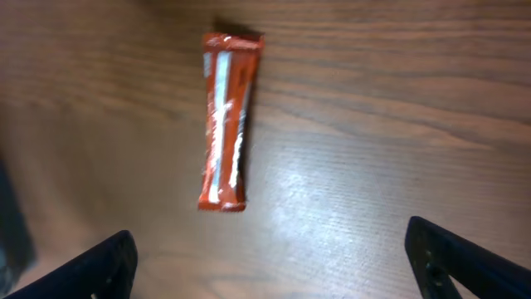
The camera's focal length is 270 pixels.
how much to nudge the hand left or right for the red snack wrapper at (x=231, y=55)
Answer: 2.7 cm left
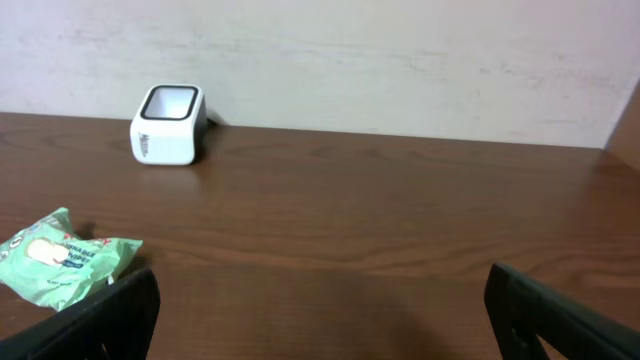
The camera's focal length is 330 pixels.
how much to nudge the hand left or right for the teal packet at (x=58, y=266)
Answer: 20.7 cm left
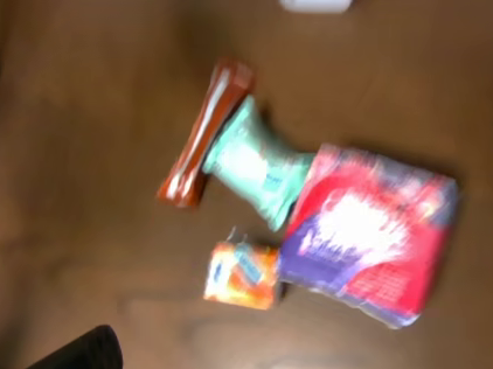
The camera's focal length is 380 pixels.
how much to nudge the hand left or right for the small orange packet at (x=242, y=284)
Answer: 5.8 cm left
